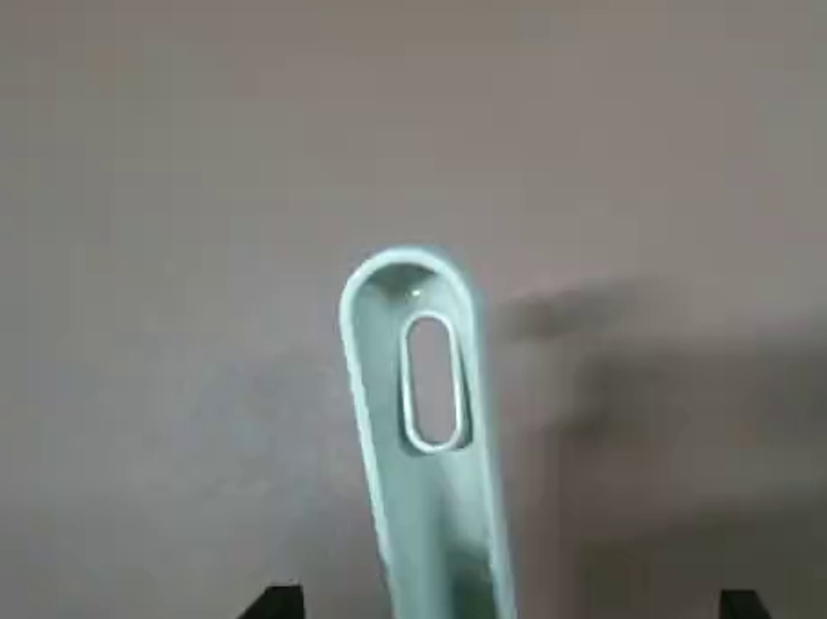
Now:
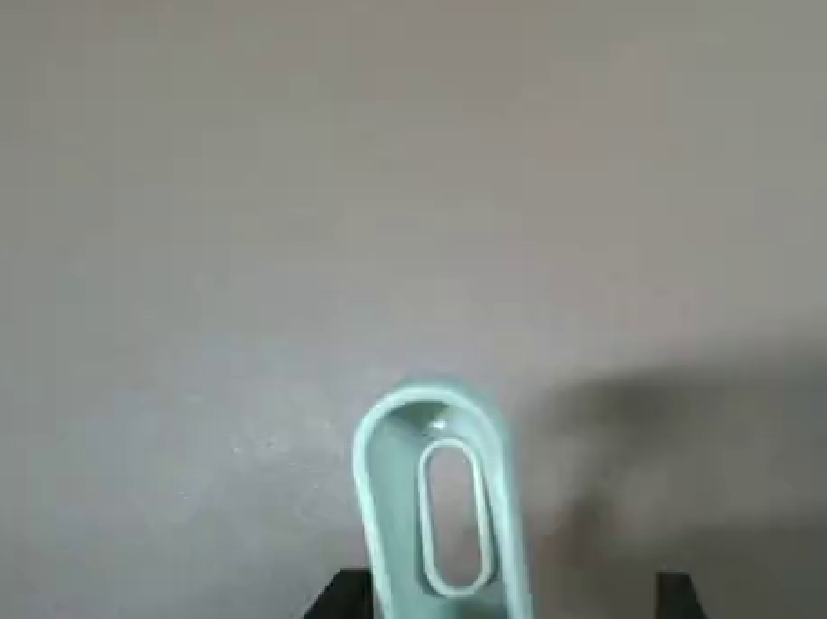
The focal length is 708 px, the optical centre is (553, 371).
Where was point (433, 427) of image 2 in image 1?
[413, 295]
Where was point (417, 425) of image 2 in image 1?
[398, 294]
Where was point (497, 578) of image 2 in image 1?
[470, 439]
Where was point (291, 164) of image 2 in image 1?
[289, 80]
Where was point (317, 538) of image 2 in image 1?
[310, 431]
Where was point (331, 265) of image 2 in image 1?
[326, 177]
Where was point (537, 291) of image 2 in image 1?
[520, 204]
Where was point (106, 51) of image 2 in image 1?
out of view
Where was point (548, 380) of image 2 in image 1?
[528, 287]
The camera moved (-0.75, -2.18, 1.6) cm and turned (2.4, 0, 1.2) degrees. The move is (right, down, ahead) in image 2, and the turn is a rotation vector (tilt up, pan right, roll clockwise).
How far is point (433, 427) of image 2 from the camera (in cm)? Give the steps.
Match in image 1: (413, 295)
Lens distortion: small
Without the rotation = (413, 295) rotated by (-2.4, 0, -1.2) degrees = (412, 328)
Parallax in y = 328 − 427 = -99 px
Pixels from centre = 328 − 371 = -43 px
Depth = (focal length × move down − pixels from centre × move ahead) ÷ parallax = (708 × (-2.18) − (-43) × 1.6) ÷ (-99) = (-1543.44 − (-68.8)) ÷ (-99) = -1474.64 ÷ (-99) = 14.9 cm
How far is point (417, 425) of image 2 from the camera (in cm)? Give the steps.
Match in image 1: (398, 294)
Lens distortion: small
Without the rotation = (398, 294) rotated by (-2.4, 0, -1.2) degrees = (397, 327)
Parallax in y = 327 − 425 = -98 px
Pixels from centre = 327 − 371 = -44 px
Depth = (focal length × move down − pixels from centre × move ahead) ÷ parallax = (708 × (-2.18) − (-44) × 1.6) ÷ (-98) = (-1543.44 − (-70.4)) ÷ (-98) = -1473.04 ÷ (-98) = 15.0 cm
